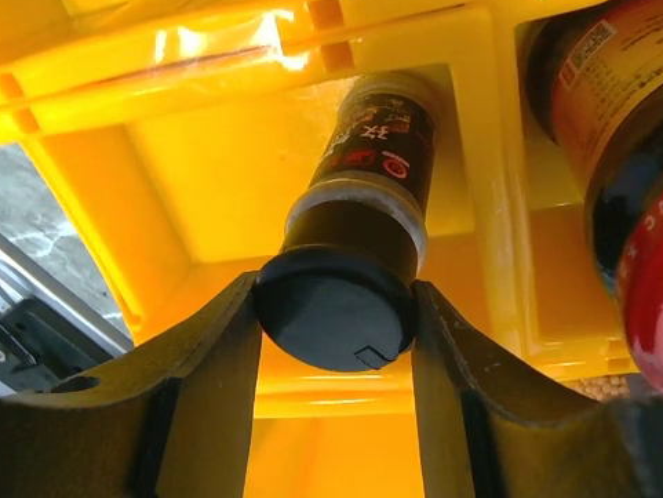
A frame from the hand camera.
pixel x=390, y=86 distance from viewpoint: 19cm
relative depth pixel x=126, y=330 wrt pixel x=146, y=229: 7cm
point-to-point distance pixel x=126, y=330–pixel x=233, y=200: 12cm
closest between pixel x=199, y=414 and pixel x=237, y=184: pixel x=199, y=414
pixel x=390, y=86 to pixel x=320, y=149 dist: 5cm
